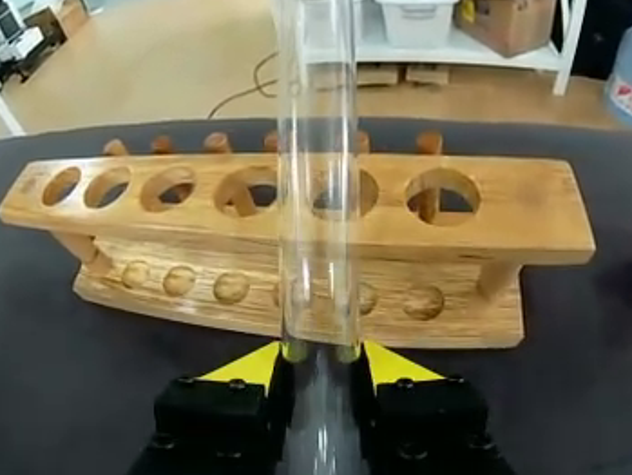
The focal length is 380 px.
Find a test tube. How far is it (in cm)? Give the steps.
Pixel: (317, 187)
Endpoints: (281, 277), (357, 277)
Apparent span = 357 − 281 = 76 px
Real span ≈ 1.9 cm
Distance = focal length × real span ÷ apparent span = 380 × 1.9 ÷ 76 = 9.5 cm
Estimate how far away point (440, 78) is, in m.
1.45
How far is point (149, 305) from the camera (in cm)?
18.0
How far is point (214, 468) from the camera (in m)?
0.06
